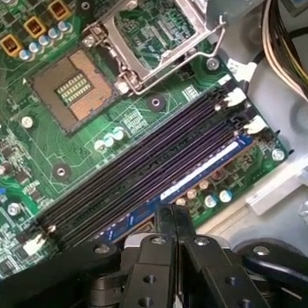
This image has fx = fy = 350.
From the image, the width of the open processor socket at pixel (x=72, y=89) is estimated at 3.8 cm.
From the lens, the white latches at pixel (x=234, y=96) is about 20.3 cm away.
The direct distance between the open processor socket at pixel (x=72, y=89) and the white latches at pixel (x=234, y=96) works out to 9.9 cm.
